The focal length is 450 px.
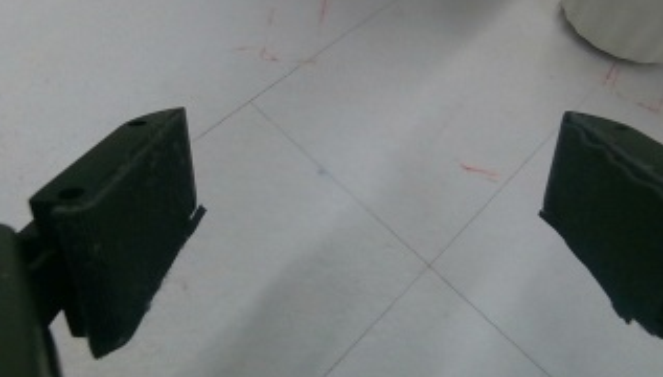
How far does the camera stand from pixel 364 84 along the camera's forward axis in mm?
183

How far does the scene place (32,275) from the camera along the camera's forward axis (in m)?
0.066

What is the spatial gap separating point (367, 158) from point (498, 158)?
50mm

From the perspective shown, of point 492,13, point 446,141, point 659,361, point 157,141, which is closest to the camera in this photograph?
point 157,141

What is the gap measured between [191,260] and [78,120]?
0.243 ft

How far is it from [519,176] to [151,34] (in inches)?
6.33

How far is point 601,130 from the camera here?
0.279ft

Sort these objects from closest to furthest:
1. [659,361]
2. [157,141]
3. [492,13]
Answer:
[157,141] < [659,361] < [492,13]

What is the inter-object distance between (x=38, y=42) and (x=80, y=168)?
0.150 meters

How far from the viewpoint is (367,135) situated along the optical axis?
171mm

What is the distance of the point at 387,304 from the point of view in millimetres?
142

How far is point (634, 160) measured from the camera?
0.248 feet

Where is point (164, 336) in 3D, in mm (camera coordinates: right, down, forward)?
(-49, 44, 135)

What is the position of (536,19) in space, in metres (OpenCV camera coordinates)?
(0.093, -0.077, 0.202)

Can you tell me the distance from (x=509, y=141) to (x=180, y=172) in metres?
0.127

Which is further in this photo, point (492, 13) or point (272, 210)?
point (492, 13)

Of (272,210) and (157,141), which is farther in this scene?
(272,210)

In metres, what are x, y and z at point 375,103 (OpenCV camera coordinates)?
(0.017, -0.034, 0.178)

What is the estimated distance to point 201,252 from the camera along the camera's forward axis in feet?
0.485

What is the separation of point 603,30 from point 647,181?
139 mm

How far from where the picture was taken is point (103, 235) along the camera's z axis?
7.0cm

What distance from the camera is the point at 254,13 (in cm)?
19.9
